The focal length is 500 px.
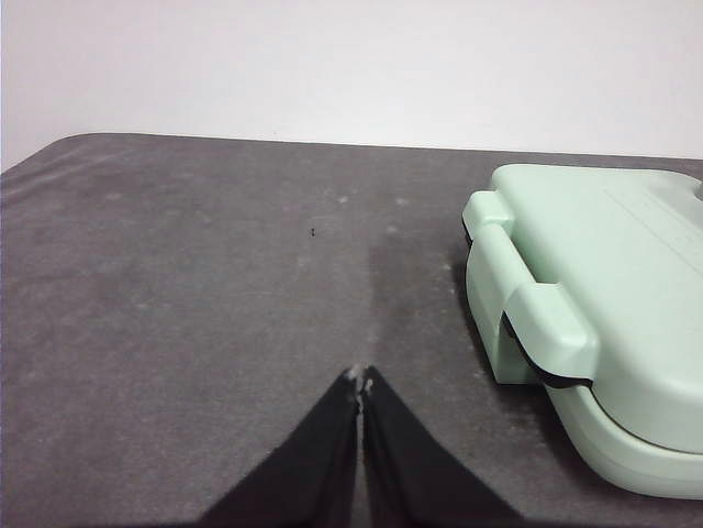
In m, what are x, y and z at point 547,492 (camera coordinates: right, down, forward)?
(0.091, 0.111, 0.244)

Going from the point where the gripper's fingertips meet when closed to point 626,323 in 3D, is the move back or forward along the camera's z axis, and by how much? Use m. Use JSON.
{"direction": "forward", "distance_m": 0.094}

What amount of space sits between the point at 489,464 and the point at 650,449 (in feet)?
0.26

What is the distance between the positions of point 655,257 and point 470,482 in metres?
0.24

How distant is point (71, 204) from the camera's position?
1.609ft

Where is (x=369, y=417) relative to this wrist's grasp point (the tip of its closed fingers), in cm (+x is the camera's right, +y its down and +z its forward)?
(0.1, 0.1, -2.3)

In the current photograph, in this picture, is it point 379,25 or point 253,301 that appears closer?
point 253,301

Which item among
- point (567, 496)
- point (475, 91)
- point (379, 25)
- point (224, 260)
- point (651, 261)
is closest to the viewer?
point (567, 496)

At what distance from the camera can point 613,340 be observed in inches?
8.40

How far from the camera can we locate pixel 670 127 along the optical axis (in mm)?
712

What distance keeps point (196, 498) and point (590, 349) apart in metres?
0.19

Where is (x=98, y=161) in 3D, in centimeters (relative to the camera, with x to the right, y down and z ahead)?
(-31.2, -12.4, 60.0)

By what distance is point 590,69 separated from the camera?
0.67 metres

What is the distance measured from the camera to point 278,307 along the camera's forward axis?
1.189ft

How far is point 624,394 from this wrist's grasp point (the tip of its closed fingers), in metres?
0.14

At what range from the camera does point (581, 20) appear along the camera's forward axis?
63.8cm

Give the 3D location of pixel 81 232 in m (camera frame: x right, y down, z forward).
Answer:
(-0.245, -0.028, 0.442)

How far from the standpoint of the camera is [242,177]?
574 mm

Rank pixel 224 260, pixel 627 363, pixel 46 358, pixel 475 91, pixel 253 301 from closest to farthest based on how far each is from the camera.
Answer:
1. pixel 627 363
2. pixel 46 358
3. pixel 253 301
4. pixel 224 260
5. pixel 475 91

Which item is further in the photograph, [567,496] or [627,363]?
[567,496]

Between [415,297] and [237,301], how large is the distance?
133 mm

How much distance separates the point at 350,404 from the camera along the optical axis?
0.10m

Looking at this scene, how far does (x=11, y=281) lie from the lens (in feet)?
1.23

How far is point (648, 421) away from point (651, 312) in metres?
0.05

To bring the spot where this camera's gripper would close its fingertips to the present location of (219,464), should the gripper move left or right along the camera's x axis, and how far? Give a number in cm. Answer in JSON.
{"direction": "left", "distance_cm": 7.1}

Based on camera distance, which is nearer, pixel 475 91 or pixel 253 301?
pixel 253 301

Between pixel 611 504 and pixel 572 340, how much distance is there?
0.09m
